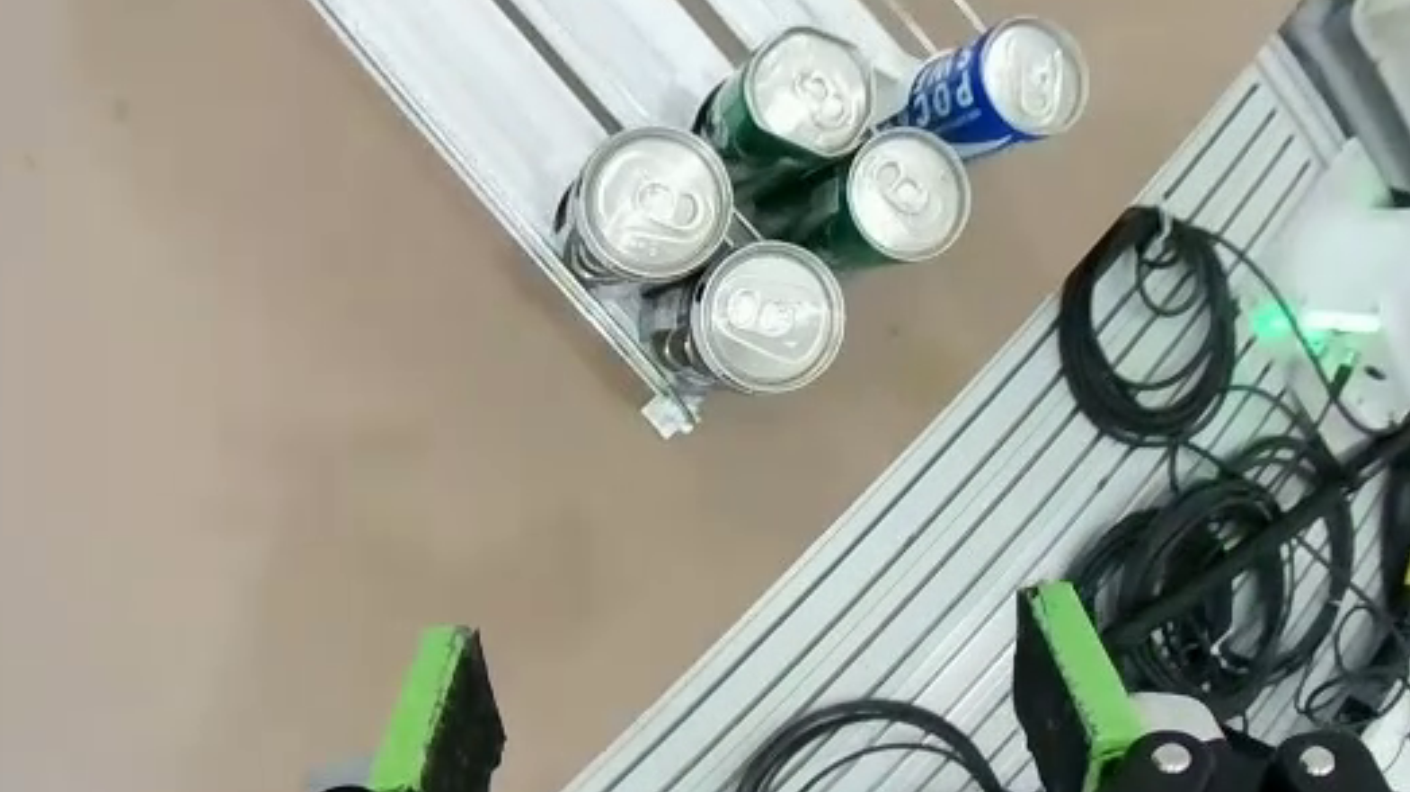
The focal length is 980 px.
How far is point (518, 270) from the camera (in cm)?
46.1
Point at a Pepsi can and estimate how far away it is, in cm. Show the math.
Location: (1004, 90)
Endpoints: (971, 41), (1001, 147)
Span in pixels = sqrt((1001 - 971)**2 + (147 - 41)**2) = 110 px
True span ~ 4.6 cm
Distance = focal length * true span / span in pixels = 980 * 4.6 / 110 = 41.0 cm
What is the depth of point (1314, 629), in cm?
78.1
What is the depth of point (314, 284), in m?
0.431
